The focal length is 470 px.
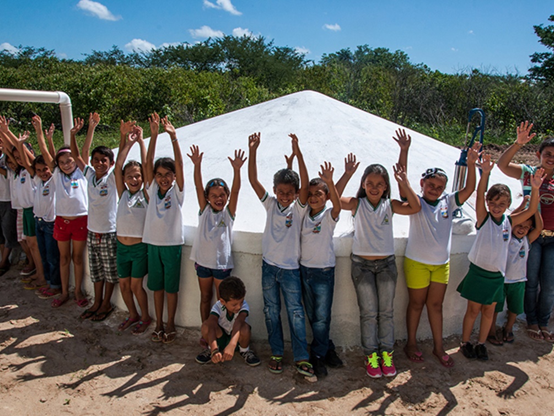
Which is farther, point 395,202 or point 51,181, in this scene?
point 51,181

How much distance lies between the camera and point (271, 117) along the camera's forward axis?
485cm

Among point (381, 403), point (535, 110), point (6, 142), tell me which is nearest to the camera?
point (381, 403)

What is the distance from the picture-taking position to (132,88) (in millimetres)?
17534

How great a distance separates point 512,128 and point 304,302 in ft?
49.5

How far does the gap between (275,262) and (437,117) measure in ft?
53.6

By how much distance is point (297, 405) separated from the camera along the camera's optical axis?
298cm

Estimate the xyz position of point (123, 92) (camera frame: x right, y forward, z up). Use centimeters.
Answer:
(-565, 1729, 426)

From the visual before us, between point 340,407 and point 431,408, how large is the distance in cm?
59

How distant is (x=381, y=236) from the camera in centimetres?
326

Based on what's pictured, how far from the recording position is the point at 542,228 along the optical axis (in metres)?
3.61

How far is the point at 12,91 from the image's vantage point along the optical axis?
4490 mm

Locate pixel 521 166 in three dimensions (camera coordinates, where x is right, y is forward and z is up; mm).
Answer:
(1935, 3658, 330)

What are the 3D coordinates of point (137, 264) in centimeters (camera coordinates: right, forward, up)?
(-110, 369, -44)

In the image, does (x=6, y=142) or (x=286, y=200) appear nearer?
(x=286, y=200)

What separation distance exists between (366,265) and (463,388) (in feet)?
3.46

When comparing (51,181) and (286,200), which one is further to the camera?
(51,181)

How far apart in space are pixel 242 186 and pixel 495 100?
15201 mm

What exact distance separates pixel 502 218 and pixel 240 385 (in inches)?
86.7

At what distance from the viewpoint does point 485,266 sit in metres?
3.34

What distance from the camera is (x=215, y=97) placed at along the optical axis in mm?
18075

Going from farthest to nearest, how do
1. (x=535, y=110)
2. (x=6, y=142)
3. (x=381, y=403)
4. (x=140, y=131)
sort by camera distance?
1. (x=535, y=110)
2. (x=6, y=142)
3. (x=140, y=131)
4. (x=381, y=403)

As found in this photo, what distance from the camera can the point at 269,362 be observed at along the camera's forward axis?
3371 mm
